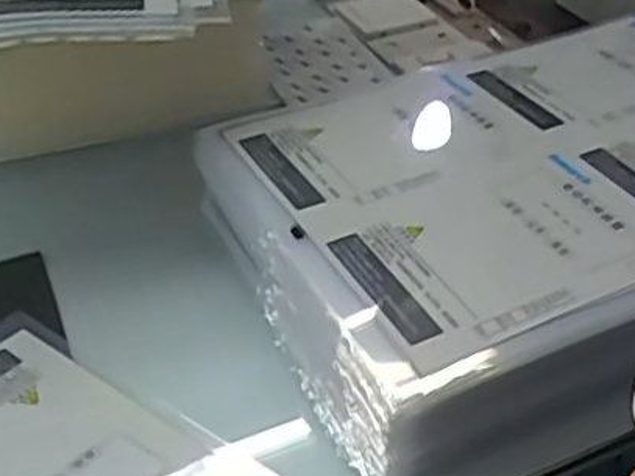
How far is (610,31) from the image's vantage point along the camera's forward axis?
0.742 metres

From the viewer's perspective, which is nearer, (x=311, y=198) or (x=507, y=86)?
(x=311, y=198)

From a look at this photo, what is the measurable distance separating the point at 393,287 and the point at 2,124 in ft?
1.125

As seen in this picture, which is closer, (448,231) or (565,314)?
(565,314)

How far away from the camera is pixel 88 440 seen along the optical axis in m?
0.534

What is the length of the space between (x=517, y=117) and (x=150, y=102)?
0.925ft

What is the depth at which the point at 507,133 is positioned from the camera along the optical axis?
608mm

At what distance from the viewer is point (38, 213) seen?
798 mm

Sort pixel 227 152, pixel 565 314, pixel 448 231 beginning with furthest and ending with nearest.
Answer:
pixel 227 152 > pixel 448 231 > pixel 565 314

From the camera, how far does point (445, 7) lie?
1.020 m

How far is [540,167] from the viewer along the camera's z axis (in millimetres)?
567

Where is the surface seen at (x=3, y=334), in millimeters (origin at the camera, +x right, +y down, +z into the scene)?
(-198, 62, 589)

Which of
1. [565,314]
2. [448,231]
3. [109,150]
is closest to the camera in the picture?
[565,314]

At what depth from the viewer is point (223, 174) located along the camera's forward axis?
0.607 metres

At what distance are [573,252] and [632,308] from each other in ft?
0.171

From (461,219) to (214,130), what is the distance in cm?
20.4

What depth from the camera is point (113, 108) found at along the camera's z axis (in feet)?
2.307

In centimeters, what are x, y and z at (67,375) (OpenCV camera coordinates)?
(-15.3, 8.5, 56.5)

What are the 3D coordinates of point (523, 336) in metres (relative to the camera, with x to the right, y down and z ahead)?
(0.105, 0.050, 0.445)

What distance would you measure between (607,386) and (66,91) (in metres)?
0.410

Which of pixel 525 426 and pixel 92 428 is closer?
pixel 525 426

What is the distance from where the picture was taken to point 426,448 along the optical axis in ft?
1.474

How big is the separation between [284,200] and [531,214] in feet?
0.489
